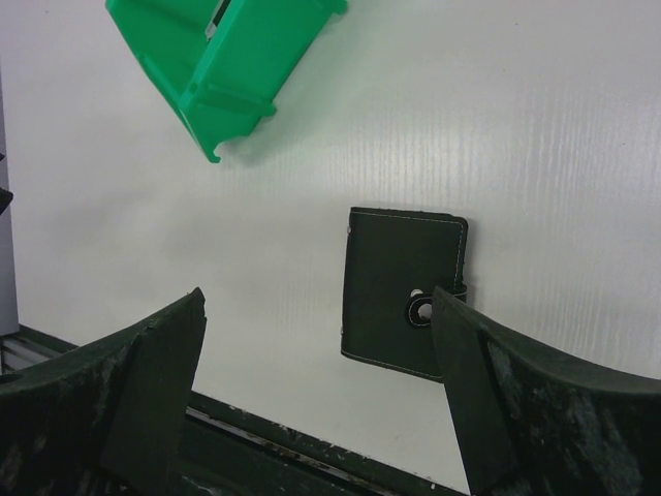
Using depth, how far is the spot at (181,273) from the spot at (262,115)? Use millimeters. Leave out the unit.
178
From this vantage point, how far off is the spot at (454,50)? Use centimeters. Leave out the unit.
24.3
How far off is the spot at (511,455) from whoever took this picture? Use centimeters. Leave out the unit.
8.4
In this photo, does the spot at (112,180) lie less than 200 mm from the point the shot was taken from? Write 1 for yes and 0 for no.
0
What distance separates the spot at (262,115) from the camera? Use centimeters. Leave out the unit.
30.8
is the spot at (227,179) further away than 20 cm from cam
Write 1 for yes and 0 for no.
1
